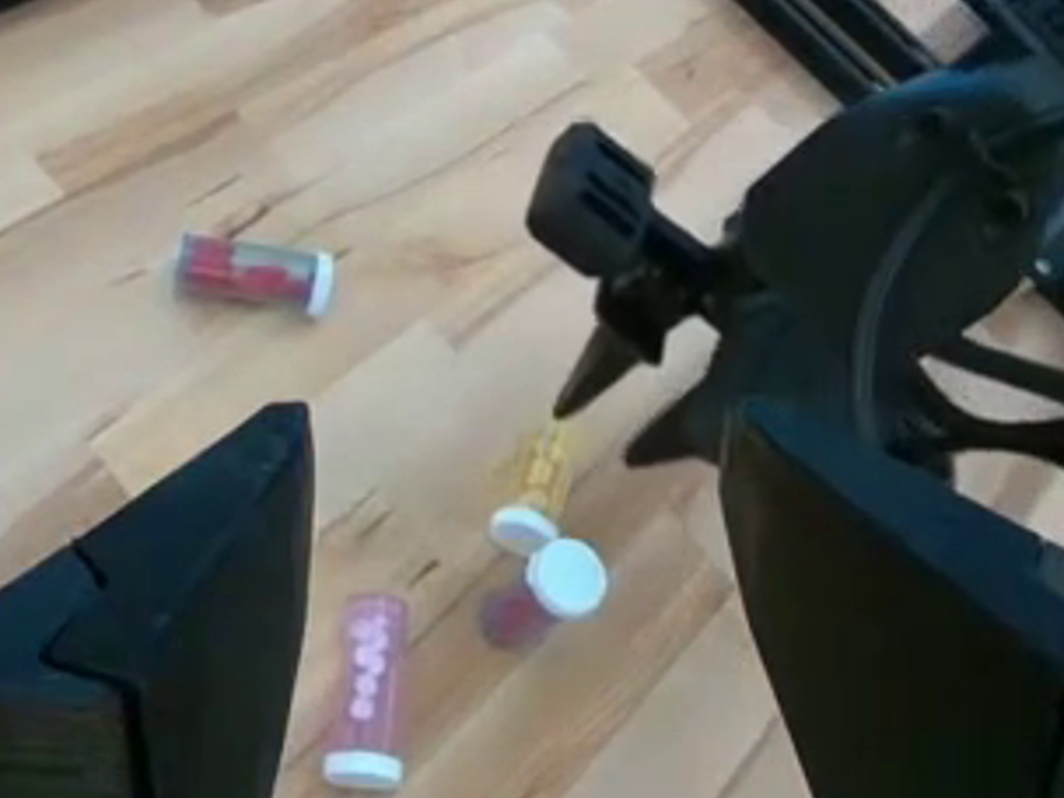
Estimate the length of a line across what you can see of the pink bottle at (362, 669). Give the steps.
True size ≈ 6.7 cm
Edges: (362, 596), (362, 789)
Size in the image = 789 - 596 = 193 px
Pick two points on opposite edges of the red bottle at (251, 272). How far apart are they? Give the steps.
True size ≈ 6.5 cm
Edges: (176, 260), (335, 287)
Size in the image = √((335 - 176)² + (287 - 260)²) = 161 px
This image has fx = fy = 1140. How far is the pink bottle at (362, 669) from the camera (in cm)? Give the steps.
Distance = focal length × true size / size in the image = 1140 × 6.7 / 193 = 39.6 cm
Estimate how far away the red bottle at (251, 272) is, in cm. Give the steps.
Distance = focal length × true size / size in the image = 1140 × 6.5 / 161 = 46.0 cm
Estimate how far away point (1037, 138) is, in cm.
24.7
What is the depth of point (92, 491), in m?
0.42
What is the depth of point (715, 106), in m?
0.64
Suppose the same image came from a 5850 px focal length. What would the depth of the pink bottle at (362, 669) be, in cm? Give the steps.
Distance = focal length × true size / size in the image = 5850 × 6.7 / 193 = 203.1 cm
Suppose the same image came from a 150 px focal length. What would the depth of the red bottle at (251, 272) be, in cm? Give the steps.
Distance = focal length × true size / size in the image = 150 × 6.5 / 161 = 6.1 cm
